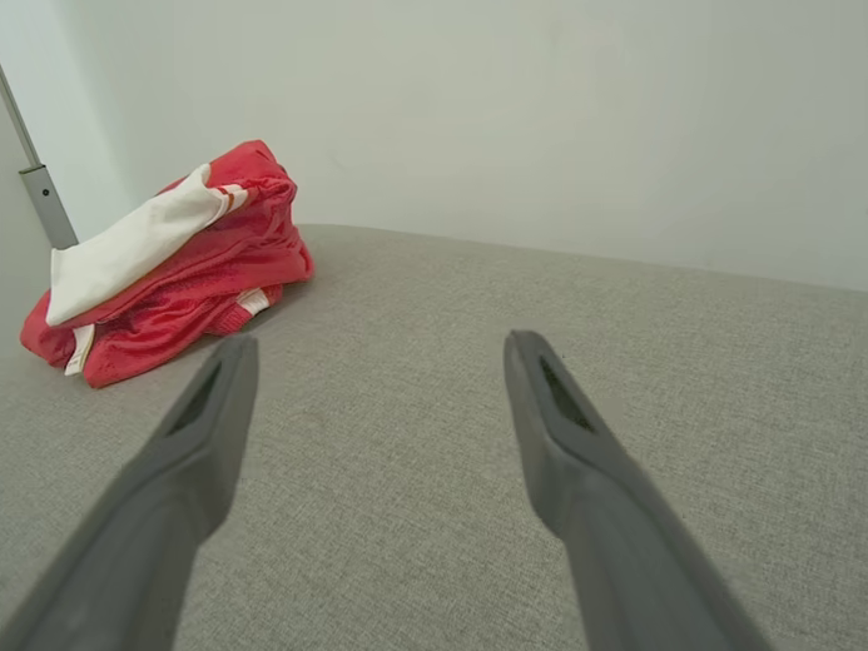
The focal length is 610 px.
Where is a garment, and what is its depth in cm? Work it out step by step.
Pixel: (169, 264)
Opposite edges: (36, 355), (292, 206)
Span in the image = √((292 − 36)² + (355 − 206)²) = 296 px
Physical span ≈ 20.2 cm
Depth = focal length × physical span / span in the image = 610 × 20.2 / 296 = 41.6 cm
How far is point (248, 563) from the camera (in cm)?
24.3
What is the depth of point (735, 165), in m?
0.53
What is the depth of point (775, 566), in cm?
19.4
